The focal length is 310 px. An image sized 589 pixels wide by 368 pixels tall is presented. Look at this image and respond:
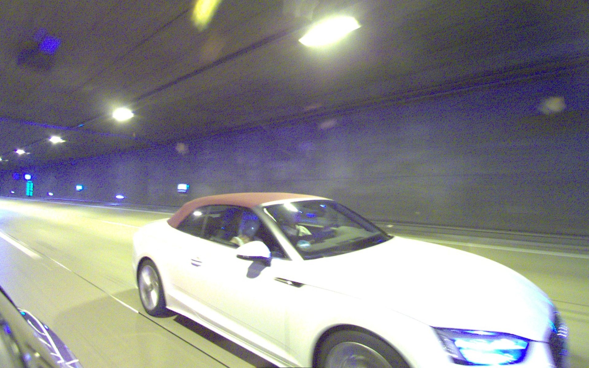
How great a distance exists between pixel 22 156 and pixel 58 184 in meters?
5.19

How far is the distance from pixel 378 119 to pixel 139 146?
60.6ft

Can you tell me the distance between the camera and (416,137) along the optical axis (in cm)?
1009

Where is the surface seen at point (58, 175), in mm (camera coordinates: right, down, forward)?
(-28001, -913, 36998)

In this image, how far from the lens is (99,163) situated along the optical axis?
28.9m

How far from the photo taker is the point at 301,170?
43.1ft

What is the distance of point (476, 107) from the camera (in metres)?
8.95

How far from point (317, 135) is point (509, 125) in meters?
6.51

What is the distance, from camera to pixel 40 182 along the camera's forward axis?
4129 centimetres

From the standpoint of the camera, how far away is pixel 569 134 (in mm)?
7612

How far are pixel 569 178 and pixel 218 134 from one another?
14700 mm

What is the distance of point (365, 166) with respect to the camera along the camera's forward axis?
11206mm

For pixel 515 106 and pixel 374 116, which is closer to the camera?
pixel 515 106

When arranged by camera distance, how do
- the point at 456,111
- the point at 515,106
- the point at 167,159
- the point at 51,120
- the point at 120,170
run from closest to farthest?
1. the point at 515,106
2. the point at 456,111
3. the point at 51,120
4. the point at 167,159
5. the point at 120,170

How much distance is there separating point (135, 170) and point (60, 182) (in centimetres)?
1910

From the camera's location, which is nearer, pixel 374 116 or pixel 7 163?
pixel 374 116

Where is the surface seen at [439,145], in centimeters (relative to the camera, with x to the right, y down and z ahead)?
(470, -115, 960)

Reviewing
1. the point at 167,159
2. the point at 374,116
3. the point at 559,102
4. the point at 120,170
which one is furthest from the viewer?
the point at 120,170

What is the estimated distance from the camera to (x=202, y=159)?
59.7 feet

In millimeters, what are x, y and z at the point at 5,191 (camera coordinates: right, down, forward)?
(-49804, 1529, 53570)

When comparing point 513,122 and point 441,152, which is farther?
point 441,152

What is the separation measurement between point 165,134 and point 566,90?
1853cm

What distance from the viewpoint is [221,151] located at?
17.0m
